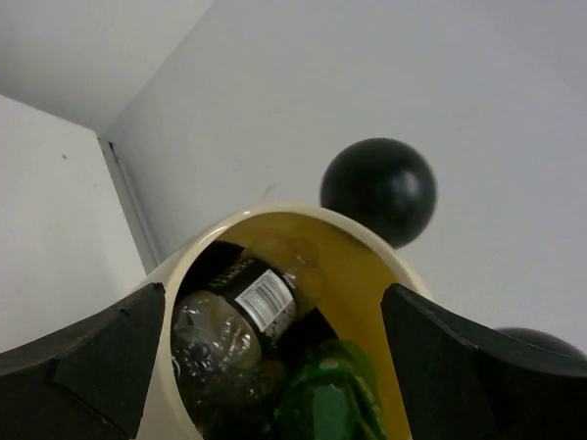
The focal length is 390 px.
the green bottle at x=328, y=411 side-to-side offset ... right 0.025m
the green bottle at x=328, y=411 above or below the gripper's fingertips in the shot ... below
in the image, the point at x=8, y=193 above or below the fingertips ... above
